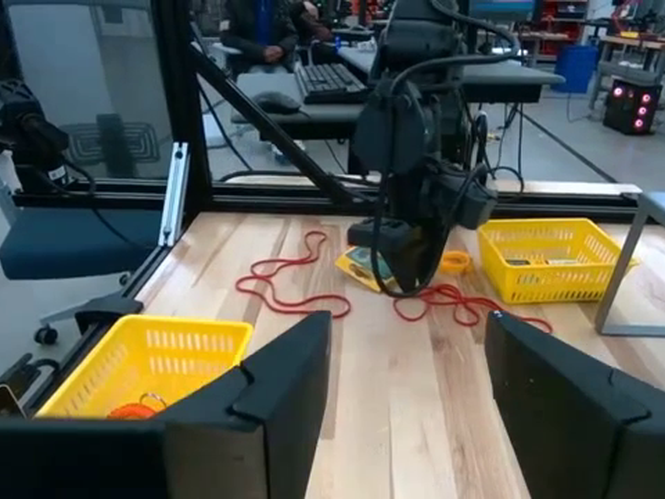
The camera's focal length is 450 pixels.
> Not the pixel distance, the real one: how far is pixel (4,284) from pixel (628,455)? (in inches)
It comes to 95.8 inches.
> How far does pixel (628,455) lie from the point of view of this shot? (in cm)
The camera is 5.3 centimetres from pixel (628,455).
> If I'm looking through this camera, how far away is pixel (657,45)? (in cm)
392.1 centimetres or so.
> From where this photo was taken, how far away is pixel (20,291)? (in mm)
It's roughly 1973 millimetres from the lens.
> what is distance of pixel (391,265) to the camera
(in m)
It's roughly 0.474 metres from the lens.
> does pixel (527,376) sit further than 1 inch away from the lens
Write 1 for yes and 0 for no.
1
